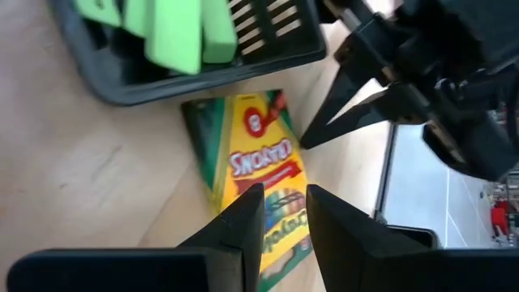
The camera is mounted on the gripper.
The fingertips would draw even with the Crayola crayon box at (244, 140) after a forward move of 1.6 in.
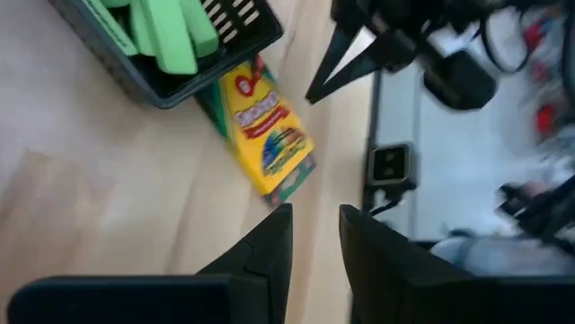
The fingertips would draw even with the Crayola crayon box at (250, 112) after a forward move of 5.1 in.
